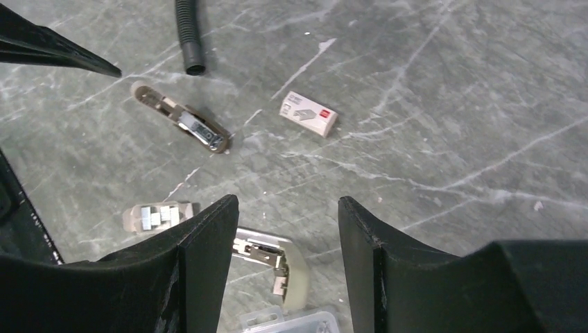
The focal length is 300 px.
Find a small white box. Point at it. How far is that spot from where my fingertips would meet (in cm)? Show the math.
Where the fingertips would meet: pixel (287, 203), depth ≈ 14.9 cm
Small white box: pixel (313, 116), depth ≈ 30.7 cm
Forward = object depth - fingertip depth = 30.7 - 14.9 = 15.8 cm
Right of the fingertips ≈ 2.0 cm
Down from the fingertips ≈ -6.8 cm
Straight-line distance = sqrt(forward^2 + right^2 + down^2) = sqrt(15.8^2 + 2.0^2 + (-6.8)^2) = 17.3 cm
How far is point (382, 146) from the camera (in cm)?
30.9
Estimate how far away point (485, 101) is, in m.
0.292
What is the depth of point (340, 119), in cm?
32.2
